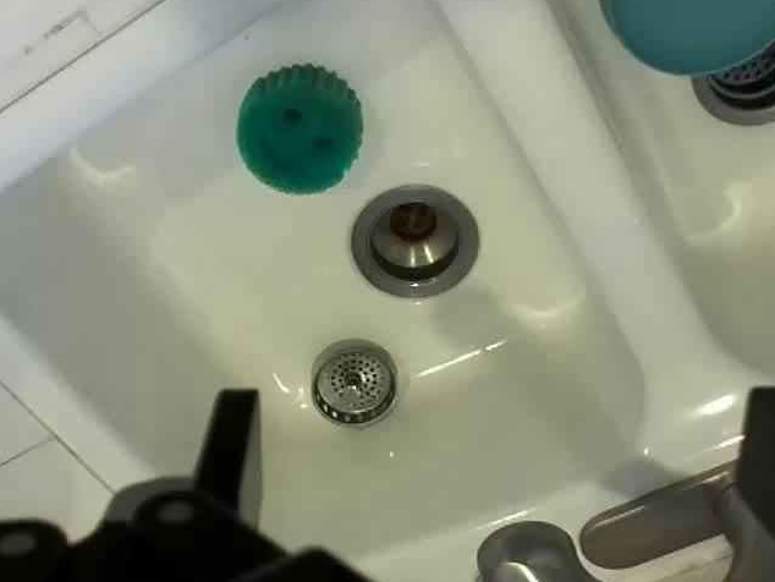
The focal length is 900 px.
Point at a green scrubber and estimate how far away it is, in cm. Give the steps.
Location: (301, 113)
Edge pixels: (300, 65), (300, 193)
Span in pixels = 193 − 65 = 128 px
True span ≈ 10.1 cm
Distance = focal length × true span ÷ span in pixels = 900 × 10.1 ÷ 128 = 71.0 cm
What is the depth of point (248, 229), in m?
0.792
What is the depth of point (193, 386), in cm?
78.8
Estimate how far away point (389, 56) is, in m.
0.701
